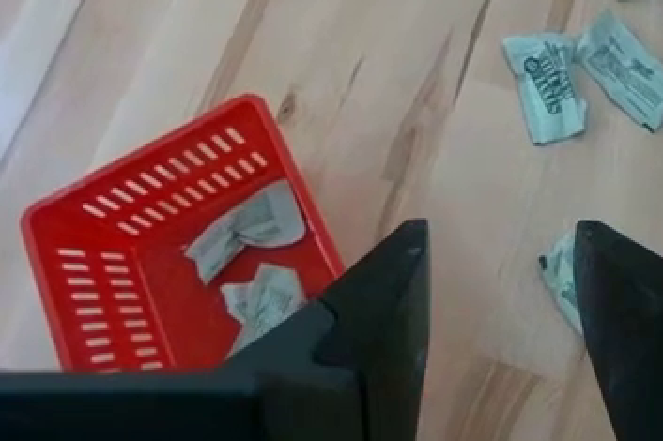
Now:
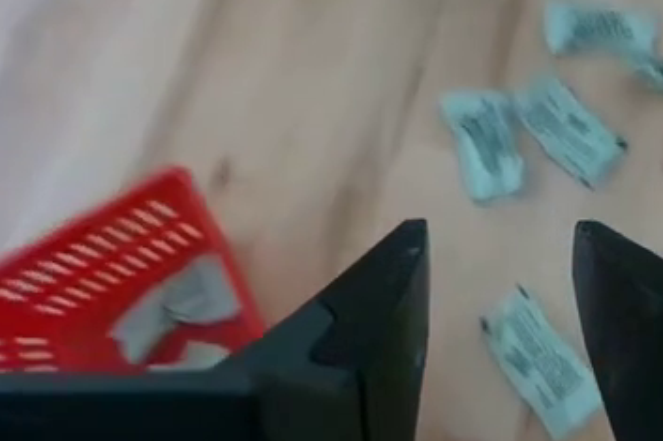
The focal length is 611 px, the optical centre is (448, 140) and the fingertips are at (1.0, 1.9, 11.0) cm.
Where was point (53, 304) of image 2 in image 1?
[132, 223]
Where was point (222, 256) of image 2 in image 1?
[290, 183]
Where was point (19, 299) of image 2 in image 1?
[102, 216]
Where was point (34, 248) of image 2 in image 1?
[115, 169]
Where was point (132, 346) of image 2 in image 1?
[203, 266]
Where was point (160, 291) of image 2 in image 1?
[231, 215]
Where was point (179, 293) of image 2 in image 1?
[248, 218]
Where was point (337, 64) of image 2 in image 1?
[401, 2]
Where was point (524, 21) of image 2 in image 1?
out of view
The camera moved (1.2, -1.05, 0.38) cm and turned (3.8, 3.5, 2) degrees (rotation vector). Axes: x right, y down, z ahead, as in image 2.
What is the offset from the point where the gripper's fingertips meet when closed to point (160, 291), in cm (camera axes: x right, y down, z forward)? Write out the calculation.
In image 1: (231, 215)
Lens distortion: small
With the camera's turn undone = (231, 215) rotated by (-3.8, -3.5, -2) degrees = (189, 267)
Shift in x = 189 - 160 = 29 px
Pixels from centre = 189 - 448 = -259 px
Depth = (focal length * move right - pixels from centre * move ahead) / shift = (611 * 1.2 - (-259) * 0.38) / 29 = (733.2 - (-98.42)) / 29 = 831.62 / 29 = 28.7 cm
Right of the camera = (x - centre x) * depth / focal length = (160 - 448) * 28.7 / 611 = -13.5 cm
Down from the camera = (y - centre y) * depth / focal length = (291 - 140) * 28.7 / 611 = 7.1 cm
Offset = (right, down, depth) - fingertips = (-13.5, 7.1, 28.7) - (1.0, 1.9, 11.0) = (-14.5, 5.2, 17.7) cm
Between the fingers? no
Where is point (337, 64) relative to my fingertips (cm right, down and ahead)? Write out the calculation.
In image 1: (401, 2)
Lens distortion: small
With the camera's turn undone = (401, 2) rotated by (-3.8, -3.5, -2) degrees = (360, 46)
Shift in x = 360 - 337 = 23 px
Pixels from centre = 360 - 448 = -88 px
Depth = (focal length * move right - pixels from centre * move ahead) / shift = (611 * 1.2 - (-88) * 0.38) / 23 = (733.2 - (-33.44)) / 23 = 766.64 / 23 = 33.3 cm
Right of the camera = (x - centre x) * depth / focal length = (337 - 448) * 33.3 / 611 = -6.0 cm
Down from the camera = (y - centre y) * depth / focal length = (64 - 140) * 33.3 / 611 = -4.1 cm
Offset = (right, down, depth) - fingertips = (-6.0, -4.1, 33.3) - (1.0, 1.9, 11.0) = (-7.0, -6.0, 22.3) cm
Between the fingers? no
